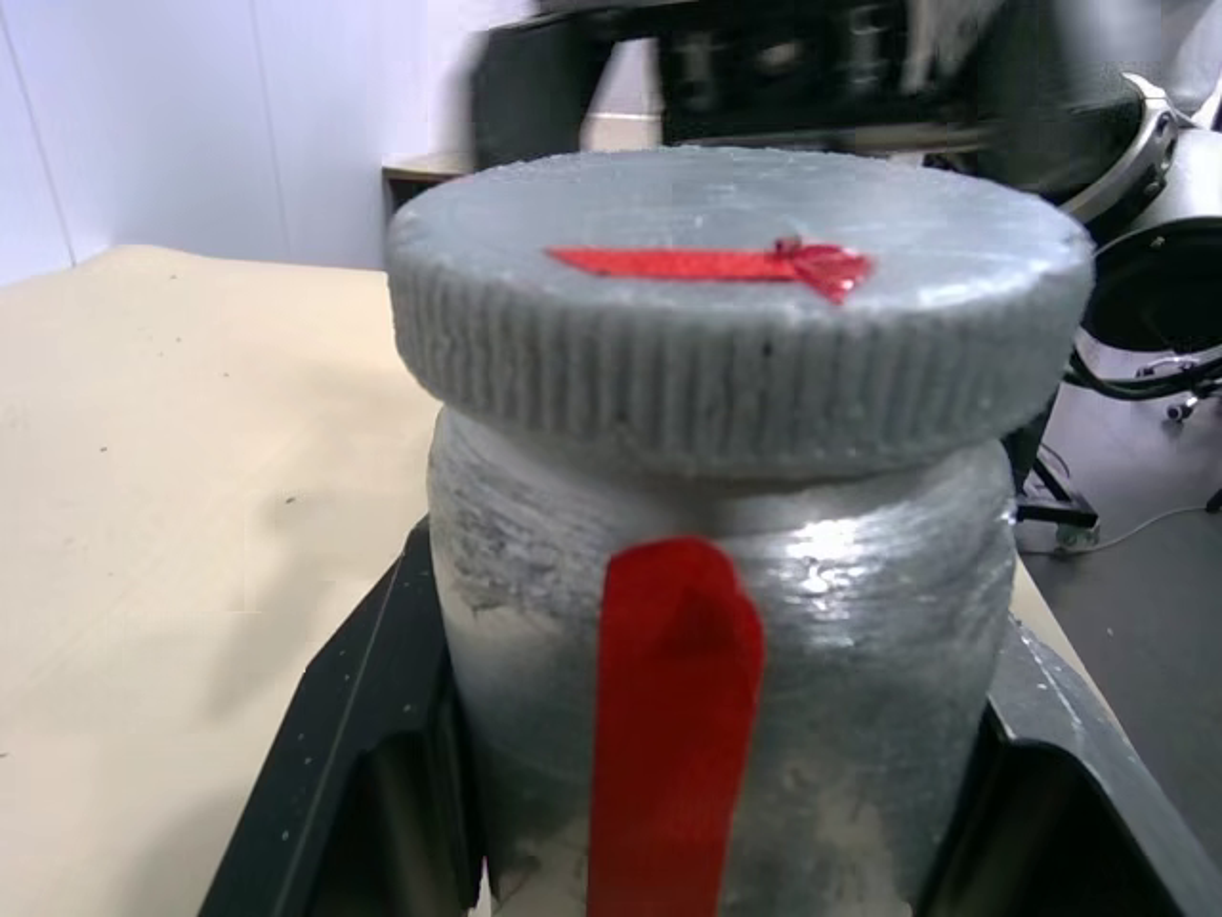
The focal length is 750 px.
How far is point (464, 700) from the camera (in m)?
0.06
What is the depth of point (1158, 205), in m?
0.26
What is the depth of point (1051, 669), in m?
0.07
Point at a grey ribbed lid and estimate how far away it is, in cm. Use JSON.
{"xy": [707, 377], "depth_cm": 5.3}
